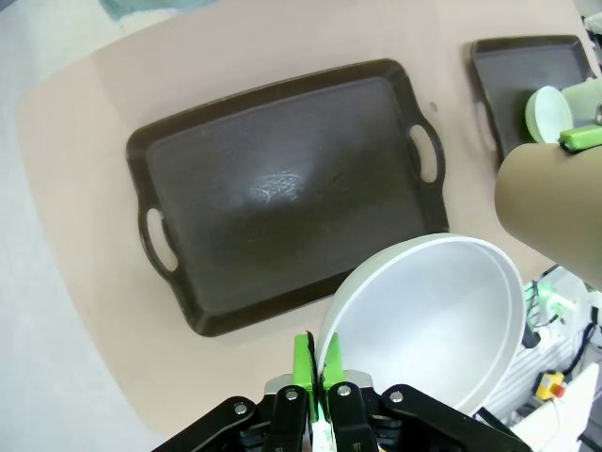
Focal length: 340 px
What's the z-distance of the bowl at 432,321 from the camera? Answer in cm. 17.3 cm.
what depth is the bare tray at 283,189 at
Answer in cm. 45.4 cm.
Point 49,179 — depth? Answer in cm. 37.0 cm.
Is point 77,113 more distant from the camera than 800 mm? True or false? False.
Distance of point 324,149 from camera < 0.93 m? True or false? True.
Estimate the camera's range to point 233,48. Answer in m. 0.408 m.
